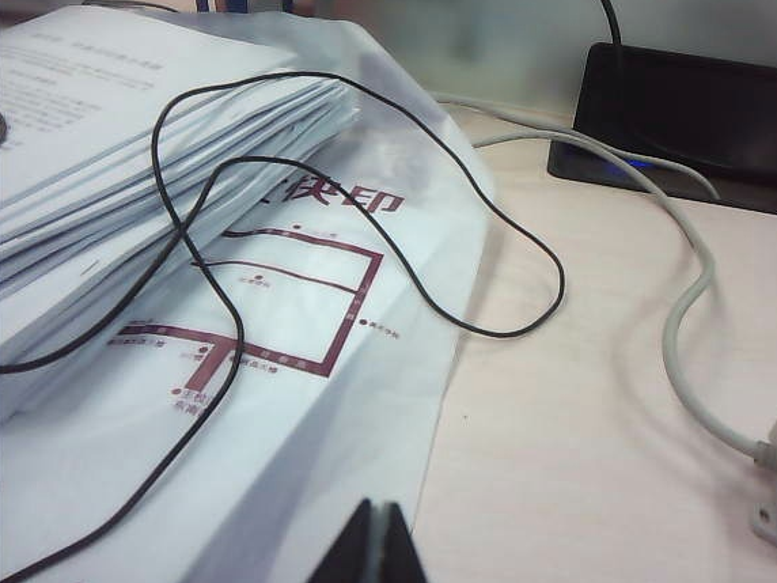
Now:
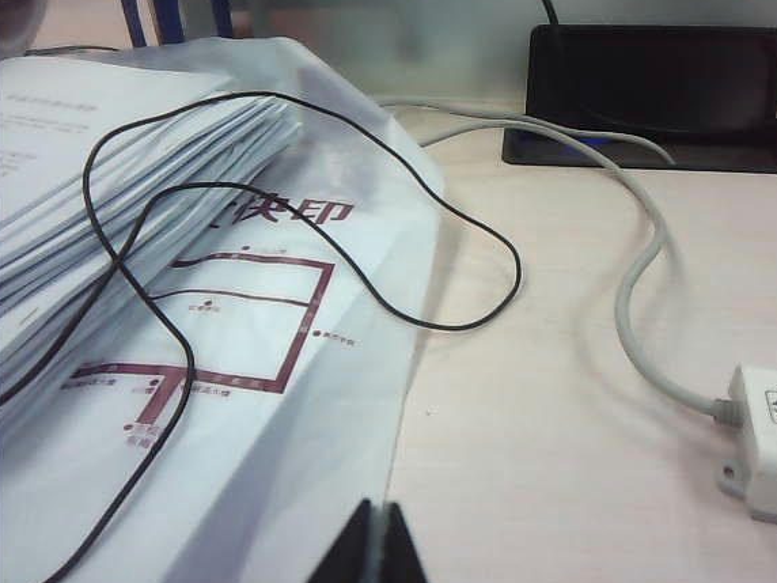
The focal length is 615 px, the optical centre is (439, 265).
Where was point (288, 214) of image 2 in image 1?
[340, 198]
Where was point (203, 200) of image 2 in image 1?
[261, 174]
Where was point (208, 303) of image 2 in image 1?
[259, 277]
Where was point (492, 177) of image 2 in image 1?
[537, 187]
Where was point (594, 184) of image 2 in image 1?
[638, 208]
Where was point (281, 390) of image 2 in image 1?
[327, 374]
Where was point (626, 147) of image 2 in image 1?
[672, 175]
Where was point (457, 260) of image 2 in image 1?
[499, 266]
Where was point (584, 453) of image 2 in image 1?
[620, 477]
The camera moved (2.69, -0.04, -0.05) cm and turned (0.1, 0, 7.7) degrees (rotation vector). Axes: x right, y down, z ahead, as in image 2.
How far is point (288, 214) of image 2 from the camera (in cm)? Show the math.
In image 1: (340, 198)
Lens distortion: small
Without the rotation = (340, 198) rotated by (-0.1, 0, -7.7) degrees = (332, 213)
Shift in x = 332 - 288 = 44 px
Pixels from centre = 332 - 439 = -107 px
Depth = (focal length * move right - pixels from centre * move ahead) / shift = (615 * 2.69 - (-107) * (-0.05)) / 44 = (1654.35 - 5.35) / 44 = 1649 / 44 = 37.5 cm
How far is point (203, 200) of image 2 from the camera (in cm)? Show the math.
In image 1: (261, 174)
Lens distortion: small
Without the rotation = (261, 174) rotated by (-0.1, 0, -7.7) degrees = (251, 200)
Shift in x = 251 - 203 = 48 px
Pixels from centre = 251 - 439 = -188 px
Depth = (focal length * move right - pixels from centre * move ahead) / shift = (615 * 2.69 - (-188) * (-0.05)) / 48 = (1654.35 - 9.4) / 48 = 1644.95 / 48 = 34.3 cm
